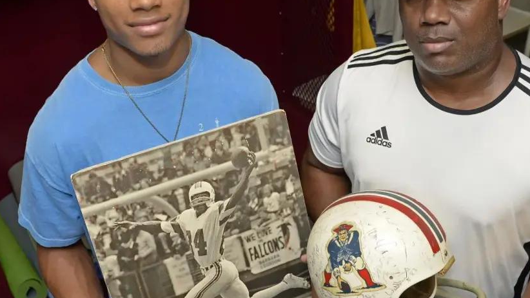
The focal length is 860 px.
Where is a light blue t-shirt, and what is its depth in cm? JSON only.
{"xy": [123, 129], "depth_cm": 150.0}
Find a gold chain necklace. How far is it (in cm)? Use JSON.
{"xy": [136, 104], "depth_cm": 151.6}
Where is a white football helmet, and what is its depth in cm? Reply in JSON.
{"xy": [380, 260], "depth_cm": 140.2}
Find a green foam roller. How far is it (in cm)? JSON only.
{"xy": [11, 258], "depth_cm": 214.7}
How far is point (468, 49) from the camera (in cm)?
149.5
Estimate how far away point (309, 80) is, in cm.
310.9
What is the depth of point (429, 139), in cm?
154.6
